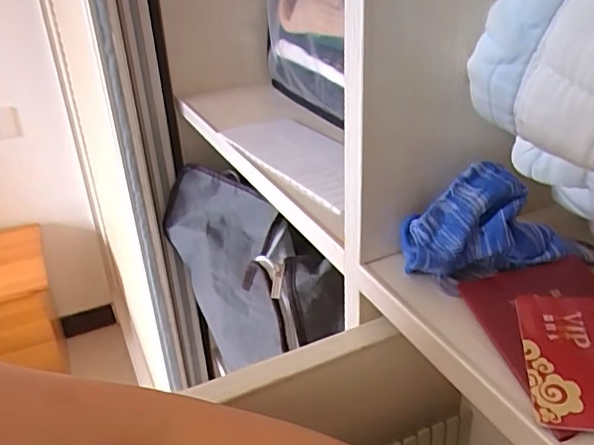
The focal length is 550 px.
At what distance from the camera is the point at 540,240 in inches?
12.90

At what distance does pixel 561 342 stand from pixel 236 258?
1.582 feet

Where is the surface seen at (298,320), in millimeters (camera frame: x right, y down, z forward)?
(1, 83, 463)

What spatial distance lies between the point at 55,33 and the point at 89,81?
0.530 ft

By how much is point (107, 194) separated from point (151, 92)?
3.104 feet

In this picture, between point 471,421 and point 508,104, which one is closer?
point 508,104

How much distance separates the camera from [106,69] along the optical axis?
0.637m

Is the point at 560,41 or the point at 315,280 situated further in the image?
the point at 315,280

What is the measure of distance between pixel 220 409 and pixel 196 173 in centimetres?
51.2

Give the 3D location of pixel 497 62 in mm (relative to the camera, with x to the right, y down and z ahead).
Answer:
(73, -58, 195)

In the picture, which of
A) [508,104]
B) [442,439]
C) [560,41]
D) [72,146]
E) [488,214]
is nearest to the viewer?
[560,41]

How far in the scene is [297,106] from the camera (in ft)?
2.234

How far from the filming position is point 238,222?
0.740 m

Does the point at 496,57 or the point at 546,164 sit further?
the point at 546,164

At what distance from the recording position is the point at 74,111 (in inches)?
53.93

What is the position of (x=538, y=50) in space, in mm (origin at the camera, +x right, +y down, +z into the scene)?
(84, -60, 185)

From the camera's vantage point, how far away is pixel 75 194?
1638 mm

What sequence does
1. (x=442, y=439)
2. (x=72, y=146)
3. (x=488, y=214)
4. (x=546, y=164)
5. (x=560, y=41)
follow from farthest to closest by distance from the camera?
(x=72, y=146)
(x=442, y=439)
(x=488, y=214)
(x=546, y=164)
(x=560, y=41)

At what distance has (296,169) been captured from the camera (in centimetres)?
49.4

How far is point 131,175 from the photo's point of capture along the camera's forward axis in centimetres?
72.7

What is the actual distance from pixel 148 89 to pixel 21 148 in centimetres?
99.5

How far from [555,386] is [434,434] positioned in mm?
169

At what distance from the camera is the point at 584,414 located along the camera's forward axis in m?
0.236
